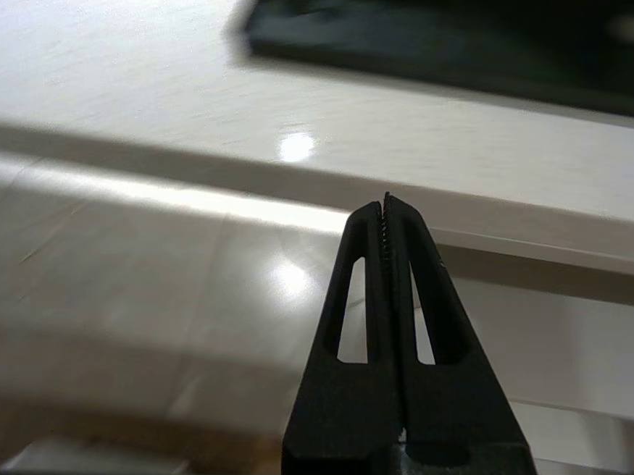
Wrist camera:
**Question:** Between pixel (459, 194) and pixel (15, 66), which is nearer the lens?
**Answer:** pixel (459, 194)

**Question:** Between pixel (251, 181) and pixel (435, 21), which is nearer the lens?
**Answer:** pixel (251, 181)

**Question:** How far does the camera sit from pixel (417, 95) (cm)?
**Answer:** 32.2 cm

